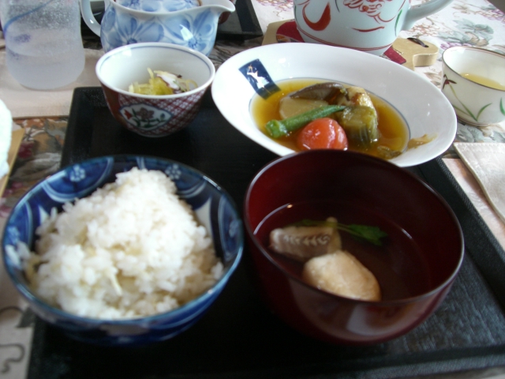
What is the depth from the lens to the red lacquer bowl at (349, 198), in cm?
33.0
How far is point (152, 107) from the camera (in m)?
0.438
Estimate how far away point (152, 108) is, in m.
0.438
